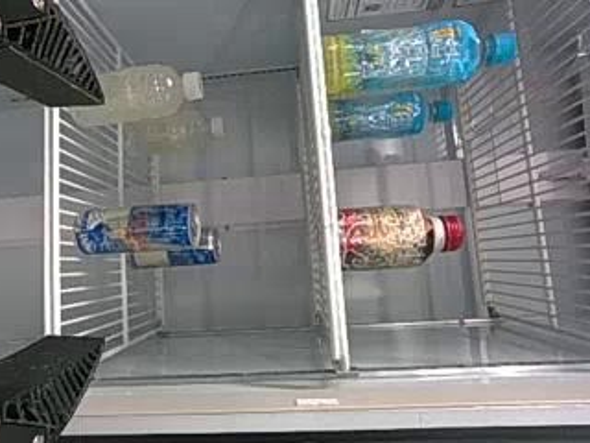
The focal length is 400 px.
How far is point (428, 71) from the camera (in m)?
0.408
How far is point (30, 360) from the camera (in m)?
0.147
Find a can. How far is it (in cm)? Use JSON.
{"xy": [163, 224], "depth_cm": 44.6}
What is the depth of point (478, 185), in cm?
67.9
